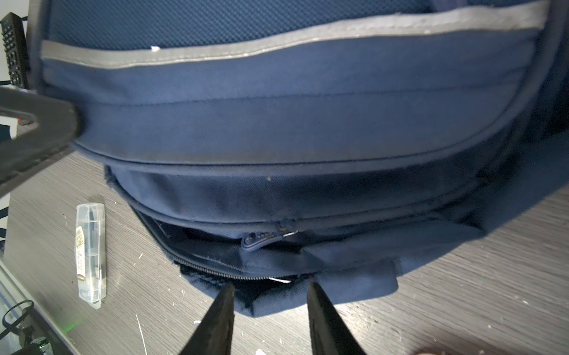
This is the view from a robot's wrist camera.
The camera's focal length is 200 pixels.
the point at (439, 263) distance from viewpoint: 5.5 inches
viewer distance to the student bag at (277, 123): 3.3 inches
est. distance the point at (421, 73) to the student bag at (277, 123): 2.3 inches
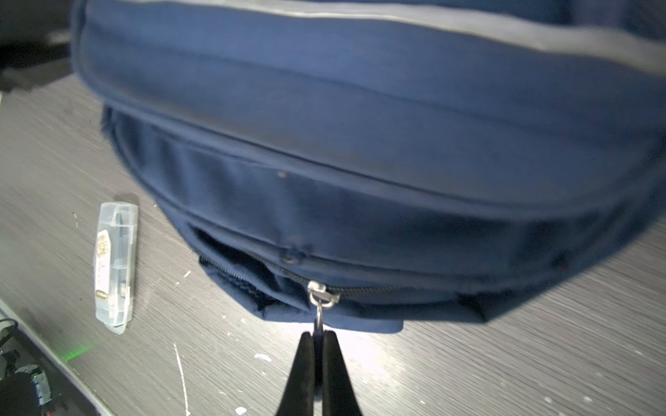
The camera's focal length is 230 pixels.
the point at (108, 181) distance from viewpoint: 11.1 inches
viewer distance to the point at (49, 118): 12.4 inches
est. distance the point at (49, 118) to the point at (148, 356): 12.8 inches
